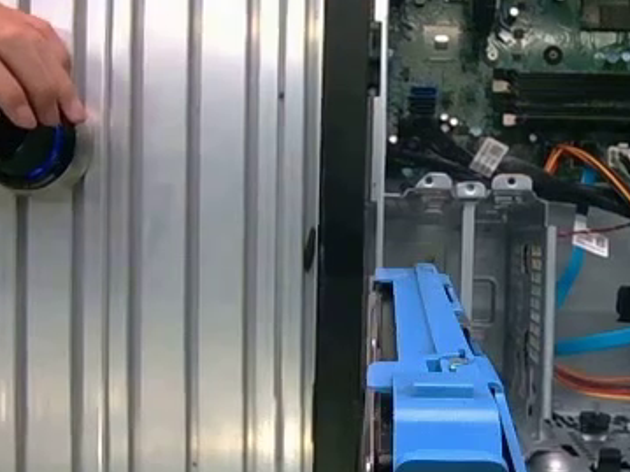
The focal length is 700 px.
Distance to pixel x=478, y=11 exceeds distance to pixel x=320, y=304 by how much, in metres? A rough figure will do. Answer: 0.12
Find the distance between the disk at pixel x=434, y=451 and the camera. Report lengths in metres. A rough figure will do. Answer: 0.10
distance pixel x=478, y=11 and the disk at pixel x=434, y=451
Report lengths in metres. A rough figure will do. Answer: 0.36
Work out how far pixel x=320, y=304 is from pixel x=601, y=179. Report lengths in metres. A rough figure will do. Answer: 0.20
Pixel x=288, y=157 nearer to the lens than pixel x=601, y=179? Answer: No
i need the depth for pixel x=269, y=42
Report lengths in metres. A rough figure will do. Answer: 0.48
what is distance of pixel x=236, y=151 to the camera
Report lengths in metres. A rough figure will do. Answer: 0.48
